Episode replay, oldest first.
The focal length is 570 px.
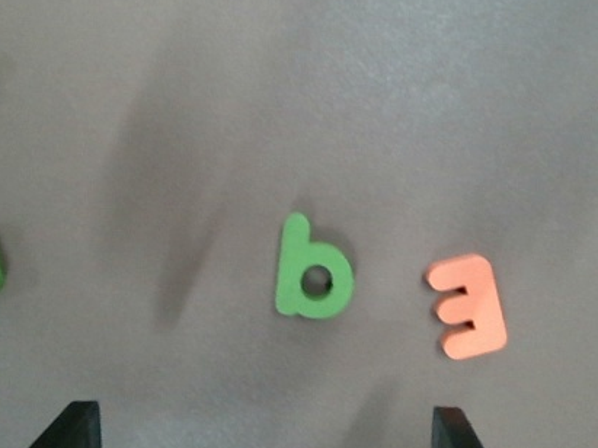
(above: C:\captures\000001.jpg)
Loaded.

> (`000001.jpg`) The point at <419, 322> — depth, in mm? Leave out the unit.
191
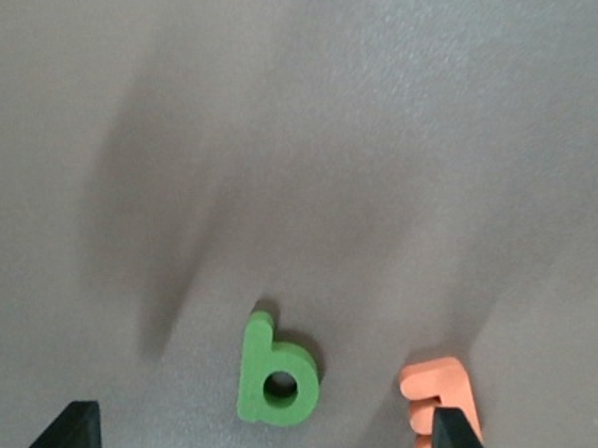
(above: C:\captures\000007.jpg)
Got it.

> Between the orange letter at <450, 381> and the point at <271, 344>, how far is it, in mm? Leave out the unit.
55
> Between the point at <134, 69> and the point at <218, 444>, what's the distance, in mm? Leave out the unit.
120
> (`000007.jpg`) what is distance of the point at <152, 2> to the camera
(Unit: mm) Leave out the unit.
163
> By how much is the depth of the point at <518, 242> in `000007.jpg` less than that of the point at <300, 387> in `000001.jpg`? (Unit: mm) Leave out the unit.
26
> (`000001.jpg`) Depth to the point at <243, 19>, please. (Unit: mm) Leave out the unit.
181
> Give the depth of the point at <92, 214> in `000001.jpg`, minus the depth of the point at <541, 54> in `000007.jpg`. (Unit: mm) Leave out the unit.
28
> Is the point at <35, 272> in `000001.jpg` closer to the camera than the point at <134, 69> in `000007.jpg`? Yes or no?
no
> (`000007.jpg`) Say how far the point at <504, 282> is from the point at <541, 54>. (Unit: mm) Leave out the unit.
68
